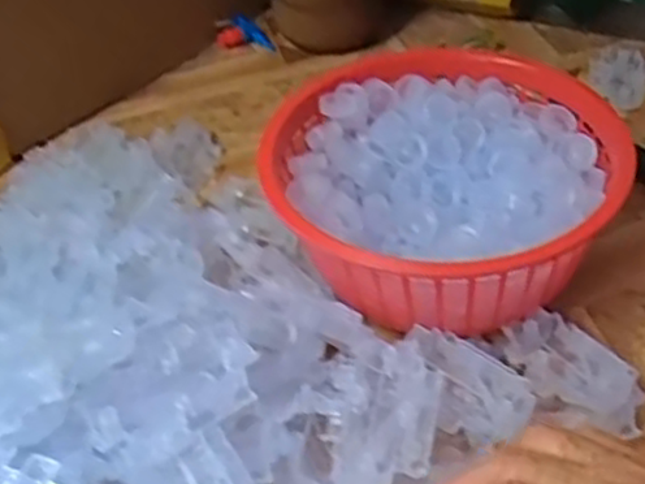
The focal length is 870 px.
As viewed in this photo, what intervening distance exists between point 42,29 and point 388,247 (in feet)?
1.028

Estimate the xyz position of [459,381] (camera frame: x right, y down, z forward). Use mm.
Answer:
(64, 65, 402)

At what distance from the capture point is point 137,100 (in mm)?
653

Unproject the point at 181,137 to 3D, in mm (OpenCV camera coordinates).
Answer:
(-93, -71, 597)

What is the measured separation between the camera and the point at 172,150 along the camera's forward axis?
575 millimetres

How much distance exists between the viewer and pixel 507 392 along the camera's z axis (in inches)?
15.31

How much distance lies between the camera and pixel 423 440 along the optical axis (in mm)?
365

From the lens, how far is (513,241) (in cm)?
42.4

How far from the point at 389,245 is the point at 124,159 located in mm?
194

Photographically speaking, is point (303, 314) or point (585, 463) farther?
point (303, 314)

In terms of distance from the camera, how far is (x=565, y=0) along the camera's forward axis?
67.8cm

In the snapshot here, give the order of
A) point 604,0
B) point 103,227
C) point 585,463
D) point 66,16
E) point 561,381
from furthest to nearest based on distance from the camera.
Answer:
point 604,0, point 66,16, point 103,227, point 561,381, point 585,463

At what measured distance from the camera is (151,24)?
0.659 m

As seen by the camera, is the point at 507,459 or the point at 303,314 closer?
the point at 507,459

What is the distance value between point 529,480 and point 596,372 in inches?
4.05

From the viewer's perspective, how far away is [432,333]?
411mm

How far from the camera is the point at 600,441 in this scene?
33.0 cm

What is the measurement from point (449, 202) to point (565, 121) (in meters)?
0.087

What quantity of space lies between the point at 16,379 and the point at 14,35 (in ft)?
1.060

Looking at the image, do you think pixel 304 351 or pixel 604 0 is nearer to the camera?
pixel 304 351

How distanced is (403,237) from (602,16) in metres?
0.368

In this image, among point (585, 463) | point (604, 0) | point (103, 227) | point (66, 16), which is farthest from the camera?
point (604, 0)

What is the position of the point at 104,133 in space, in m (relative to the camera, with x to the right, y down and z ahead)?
(-0.141, -0.072, 0.592)
